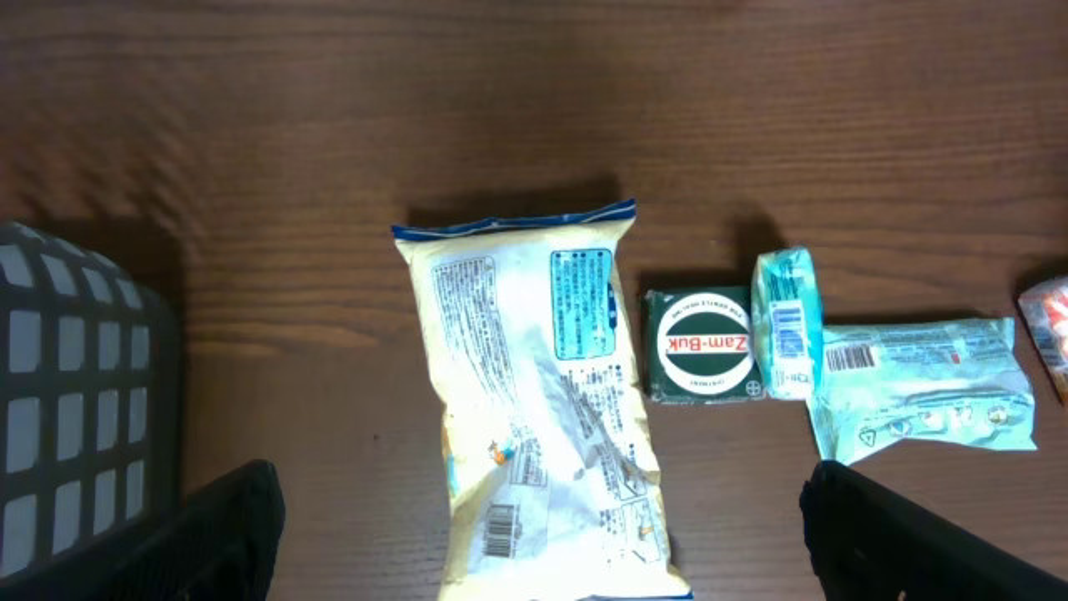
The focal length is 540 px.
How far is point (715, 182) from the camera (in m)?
0.333
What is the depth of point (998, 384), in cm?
28.9
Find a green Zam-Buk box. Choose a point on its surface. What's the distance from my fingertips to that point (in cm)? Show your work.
Where the fingertips would meet: at (532, 493), depth ≈ 9.5 cm
Green Zam-Buk box: at (698, 349), depth ≈ 29.7 cm
Forward = object depth - fingertip depth = 29.7 - 9.5 = 20.2 cm
Right of the fingertips ≈ 8.9 cm
Down from the fingertips ≈ -0.8 cm
Distance = √(forward² + right² + down²) = √(20.2² + 8.9² + (-0.8)²) = 22.1 cm
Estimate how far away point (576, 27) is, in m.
0.345
